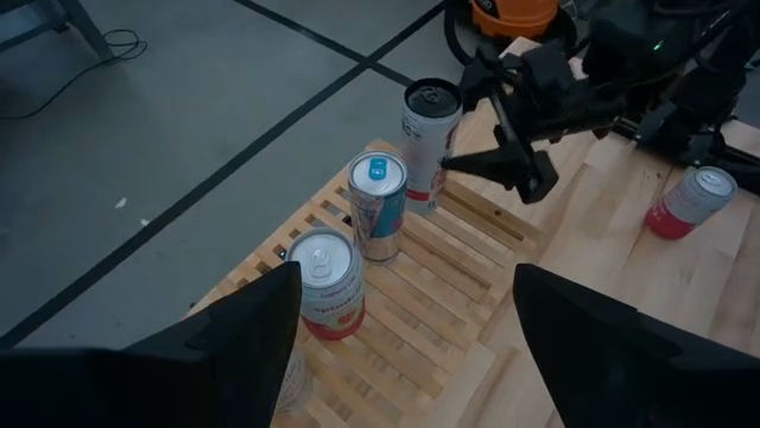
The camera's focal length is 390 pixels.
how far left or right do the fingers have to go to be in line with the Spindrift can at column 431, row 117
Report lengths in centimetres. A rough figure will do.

Roughly 3 centimetres right for the Spindrift can at column 431, row 117.

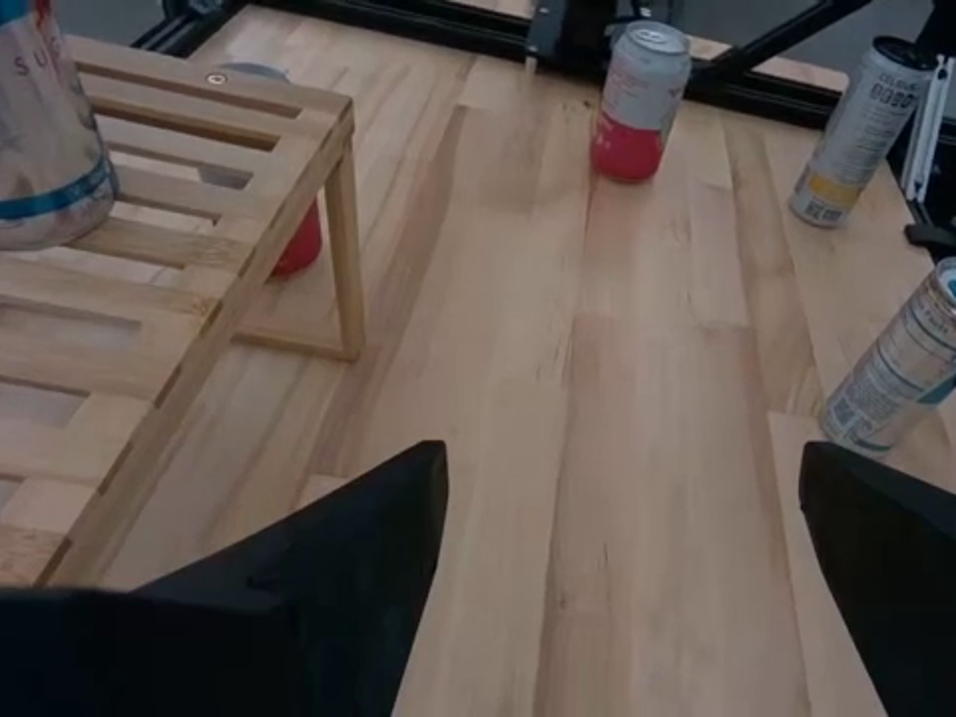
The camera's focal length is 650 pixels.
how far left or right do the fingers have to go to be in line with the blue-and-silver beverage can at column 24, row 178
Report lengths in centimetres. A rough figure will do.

Roughly 17 centimetres left for the blue-and-silver beverage can at column 24, row 178.

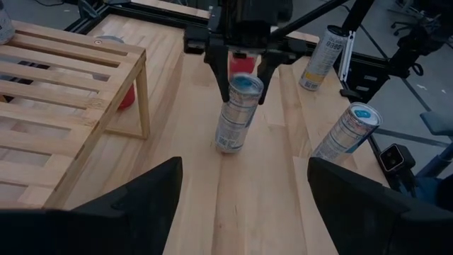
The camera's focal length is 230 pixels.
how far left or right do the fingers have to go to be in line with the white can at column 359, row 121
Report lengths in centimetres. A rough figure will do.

Roughly 19 centimetres right for the white can at column 359, row 121.

